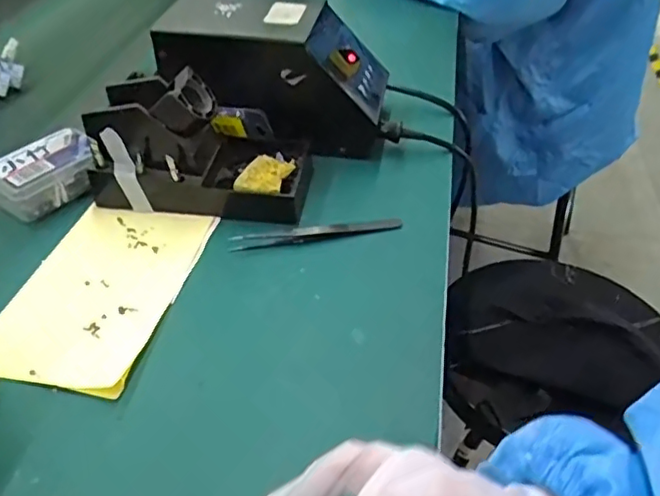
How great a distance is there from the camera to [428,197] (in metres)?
0.496

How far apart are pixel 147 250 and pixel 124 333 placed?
80 millimetres

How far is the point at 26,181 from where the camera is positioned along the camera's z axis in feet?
1.495

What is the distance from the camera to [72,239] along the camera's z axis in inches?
17.65

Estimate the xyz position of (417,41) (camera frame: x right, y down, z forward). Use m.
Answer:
(0.127, -0.300, 0.877)

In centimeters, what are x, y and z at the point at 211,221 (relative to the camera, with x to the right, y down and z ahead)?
(-9.2, -2.0, 46.6)

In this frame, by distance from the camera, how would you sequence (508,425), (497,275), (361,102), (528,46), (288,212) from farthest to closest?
(528,46), (497,275), (508,425), (361,102), (288,212)

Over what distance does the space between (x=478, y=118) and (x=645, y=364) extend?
53.2 cm

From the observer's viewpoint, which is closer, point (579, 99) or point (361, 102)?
point (361, 102)

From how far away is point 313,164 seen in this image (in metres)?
0.513

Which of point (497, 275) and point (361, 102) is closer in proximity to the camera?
point (361, 102)

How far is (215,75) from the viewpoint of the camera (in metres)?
0.506

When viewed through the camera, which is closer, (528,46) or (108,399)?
(108,399)

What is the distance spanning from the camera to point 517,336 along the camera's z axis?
70.3cm

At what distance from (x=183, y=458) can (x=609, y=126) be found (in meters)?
1.005

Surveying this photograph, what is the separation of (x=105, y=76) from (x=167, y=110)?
0.248 m

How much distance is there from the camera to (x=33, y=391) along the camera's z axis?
13.74 inches

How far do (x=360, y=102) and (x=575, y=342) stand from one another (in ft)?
1.274

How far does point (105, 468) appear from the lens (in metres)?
0.322

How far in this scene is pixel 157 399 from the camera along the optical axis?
1.145ft

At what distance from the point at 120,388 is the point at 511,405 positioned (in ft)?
1.585

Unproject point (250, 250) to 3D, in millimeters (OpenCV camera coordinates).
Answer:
(-58, 2, 437)

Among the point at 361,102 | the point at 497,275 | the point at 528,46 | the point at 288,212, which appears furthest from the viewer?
the point at 528,46
